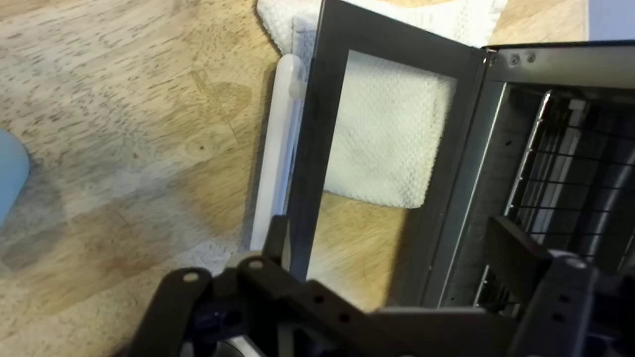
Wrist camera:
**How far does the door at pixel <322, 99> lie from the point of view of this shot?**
About 25.5 centimetres.

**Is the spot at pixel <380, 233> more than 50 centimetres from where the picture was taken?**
No.

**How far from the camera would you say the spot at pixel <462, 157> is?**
About 34.7 centimetres.

